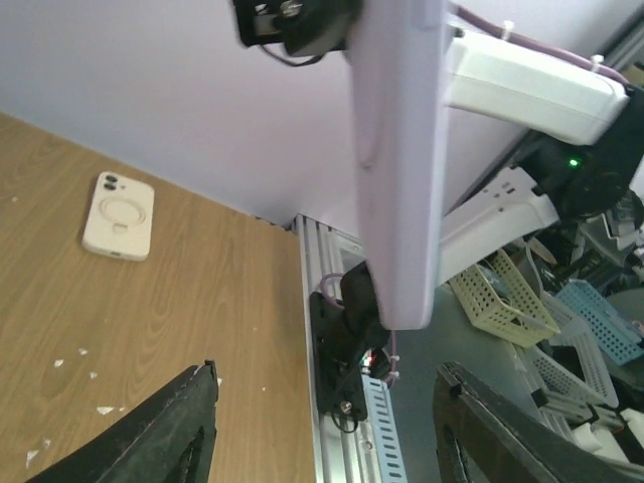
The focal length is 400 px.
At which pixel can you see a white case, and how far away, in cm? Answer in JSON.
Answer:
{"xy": [119, 214], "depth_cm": 51.4}

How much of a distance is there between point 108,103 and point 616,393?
130.8 centimetres

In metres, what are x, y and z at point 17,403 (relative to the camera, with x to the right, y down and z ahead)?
(-0.250, 0.130, 0.322)

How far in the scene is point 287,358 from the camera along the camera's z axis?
1.677ft

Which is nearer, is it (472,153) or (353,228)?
(472,153)

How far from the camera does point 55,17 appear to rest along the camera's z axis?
1.749ft

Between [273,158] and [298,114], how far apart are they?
9.1cm

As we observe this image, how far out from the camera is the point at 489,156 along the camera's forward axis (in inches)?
28.77

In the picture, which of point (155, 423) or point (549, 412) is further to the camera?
point (549, 412)

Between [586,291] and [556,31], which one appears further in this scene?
[586,291]

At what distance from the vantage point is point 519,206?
39.8cm

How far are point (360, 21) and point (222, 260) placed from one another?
1.608ft

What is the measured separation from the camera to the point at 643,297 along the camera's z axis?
4.480 feet

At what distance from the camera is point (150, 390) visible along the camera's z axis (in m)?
0.387

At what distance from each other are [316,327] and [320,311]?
32mm

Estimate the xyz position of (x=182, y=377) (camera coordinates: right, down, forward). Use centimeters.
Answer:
(-2.9, 2.8, 8.4)

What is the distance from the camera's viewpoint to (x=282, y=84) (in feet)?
2.036

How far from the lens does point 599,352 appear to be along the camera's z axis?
1.067m
